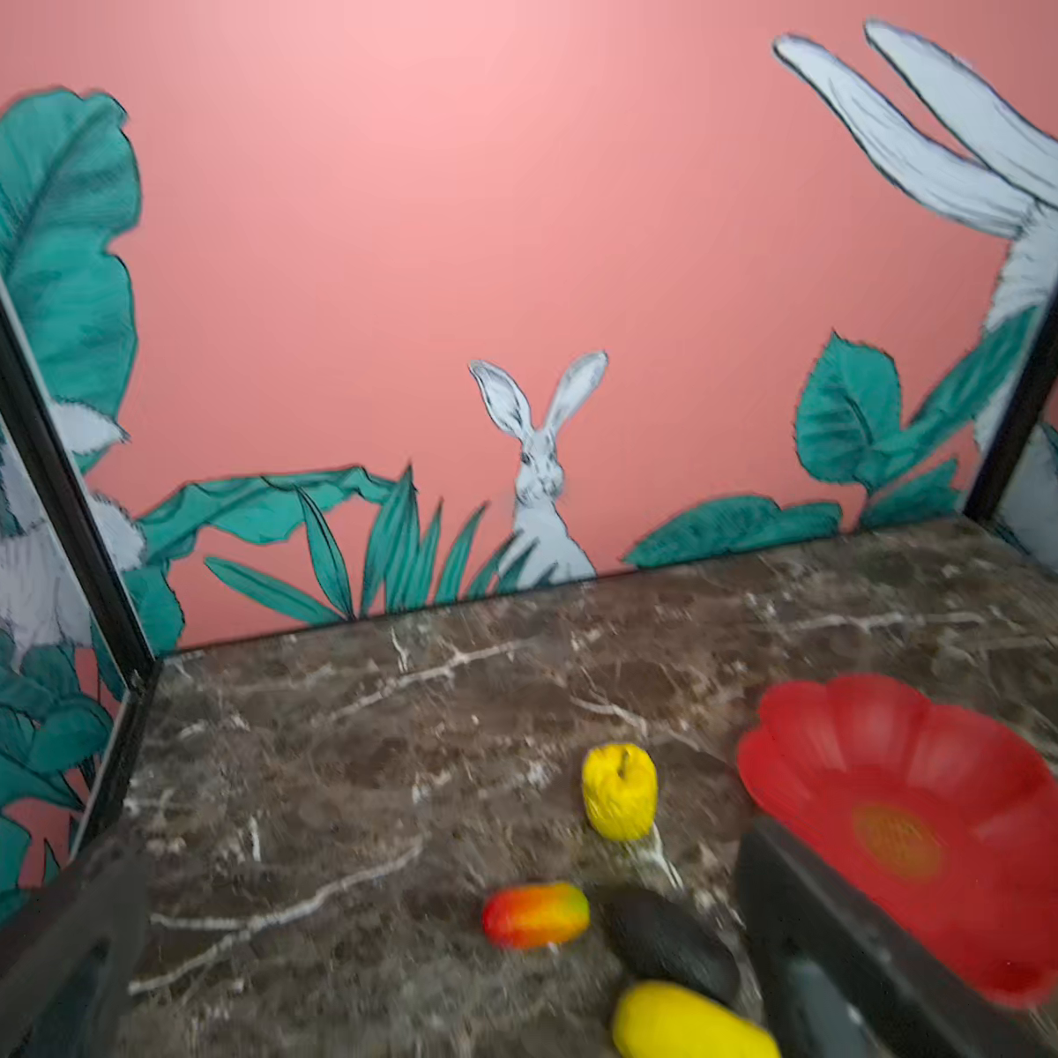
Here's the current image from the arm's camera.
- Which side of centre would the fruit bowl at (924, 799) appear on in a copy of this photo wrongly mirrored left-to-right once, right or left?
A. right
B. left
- B. left
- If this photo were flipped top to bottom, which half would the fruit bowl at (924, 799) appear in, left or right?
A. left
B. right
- B. right
